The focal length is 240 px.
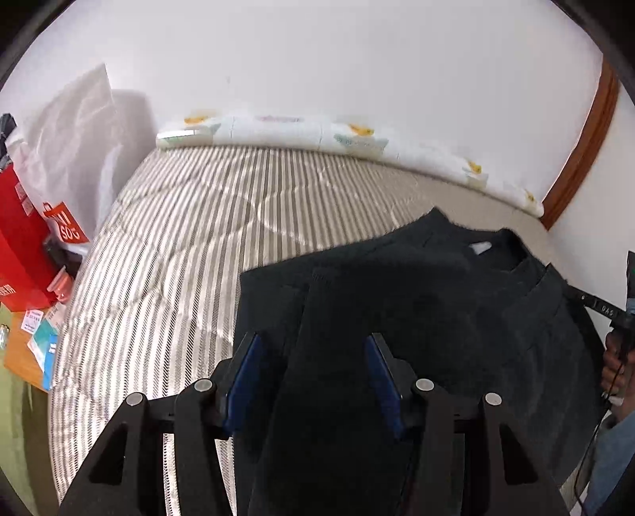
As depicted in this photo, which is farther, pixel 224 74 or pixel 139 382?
pixel 224 74

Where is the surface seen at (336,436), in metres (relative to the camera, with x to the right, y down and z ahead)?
(0.014, 0.093, 0.116)

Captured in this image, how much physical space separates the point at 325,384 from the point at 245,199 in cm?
18.7

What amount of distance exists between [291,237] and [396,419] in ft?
0.556

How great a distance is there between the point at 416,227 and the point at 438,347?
11.9 centimetres

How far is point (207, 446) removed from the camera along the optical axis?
0.161 feet

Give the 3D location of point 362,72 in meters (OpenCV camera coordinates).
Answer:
(0.070, -0.284, 0.251)

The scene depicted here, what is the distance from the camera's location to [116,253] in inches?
6.49

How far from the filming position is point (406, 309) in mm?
171

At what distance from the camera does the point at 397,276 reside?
0.181 m

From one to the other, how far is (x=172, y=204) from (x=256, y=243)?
0.346 ft

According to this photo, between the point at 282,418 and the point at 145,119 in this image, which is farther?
the point at 145,119

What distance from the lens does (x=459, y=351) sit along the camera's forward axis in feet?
0.518

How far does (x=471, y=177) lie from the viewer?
0.352 metres

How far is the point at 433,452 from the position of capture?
45mm

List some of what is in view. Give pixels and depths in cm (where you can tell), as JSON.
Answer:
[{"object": "long white printed bolster", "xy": [318, 131], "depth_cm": 29.3}, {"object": "red paper shopping bag", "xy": [22, 254]}, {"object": "black knitted sweater", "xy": [417, 317], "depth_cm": 16.9}, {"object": "white plastic bag", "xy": [76, 135]}, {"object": "grey-and-white striped quilted mattress", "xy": [167, 246], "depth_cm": 18.0}]

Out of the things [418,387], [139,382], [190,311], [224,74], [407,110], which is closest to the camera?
[418,387]

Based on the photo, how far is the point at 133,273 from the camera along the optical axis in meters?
0.159
